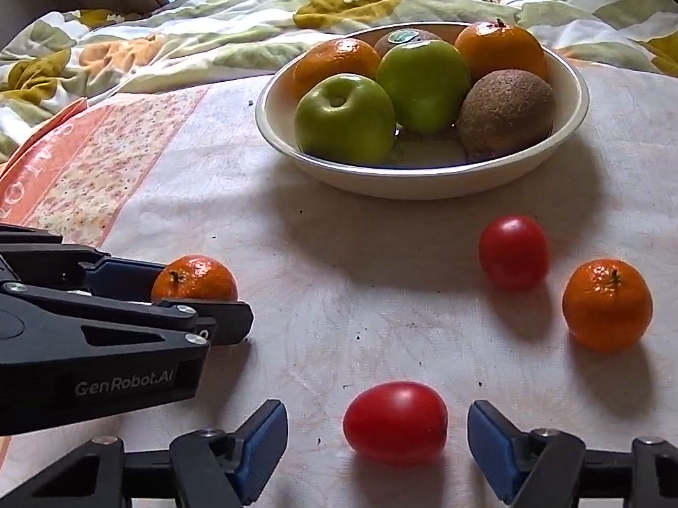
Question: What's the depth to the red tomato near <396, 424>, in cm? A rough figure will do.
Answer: 15

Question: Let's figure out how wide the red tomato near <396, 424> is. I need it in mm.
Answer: 36

